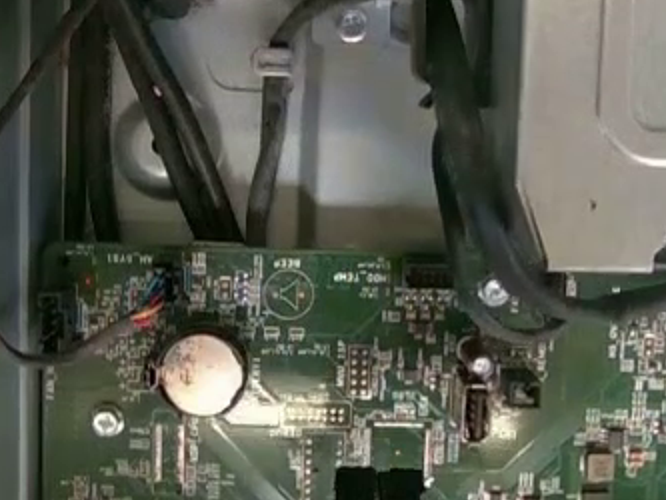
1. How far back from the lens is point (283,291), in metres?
~0.20m
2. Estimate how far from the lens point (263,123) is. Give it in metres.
~0.21m
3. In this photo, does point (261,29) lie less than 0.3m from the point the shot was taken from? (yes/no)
yes
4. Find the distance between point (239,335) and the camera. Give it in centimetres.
~20cm
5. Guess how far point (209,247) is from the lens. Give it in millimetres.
~194mm
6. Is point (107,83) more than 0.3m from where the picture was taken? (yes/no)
no
